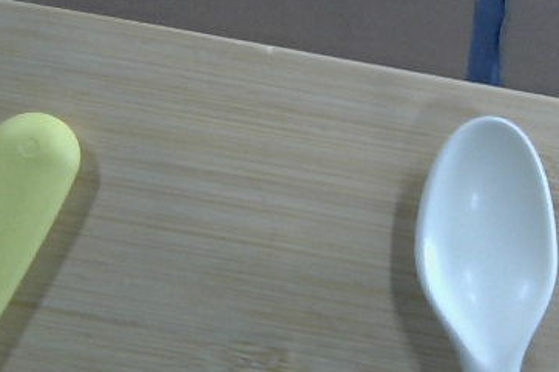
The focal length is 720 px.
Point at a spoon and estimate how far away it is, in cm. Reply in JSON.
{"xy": [487, 232], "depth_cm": 17.2}
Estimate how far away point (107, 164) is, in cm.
18.0
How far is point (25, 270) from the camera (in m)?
0.170
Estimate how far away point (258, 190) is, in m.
0.180
